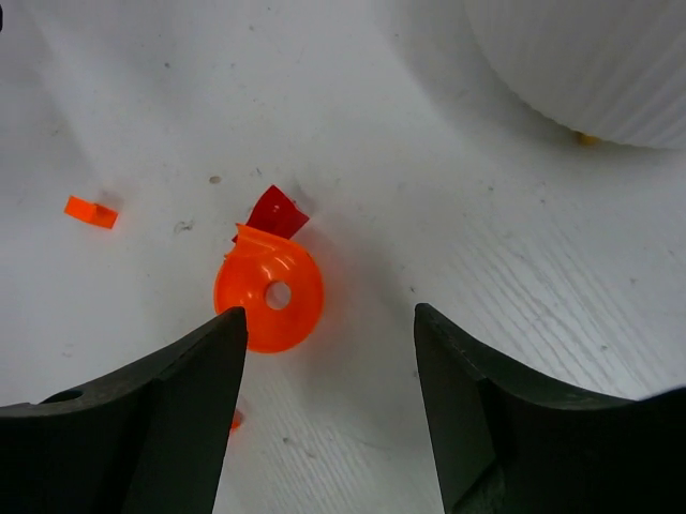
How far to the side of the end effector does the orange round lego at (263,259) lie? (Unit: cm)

Left: 2.8 centimeters.

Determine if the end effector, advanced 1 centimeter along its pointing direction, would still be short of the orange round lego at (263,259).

Yes.

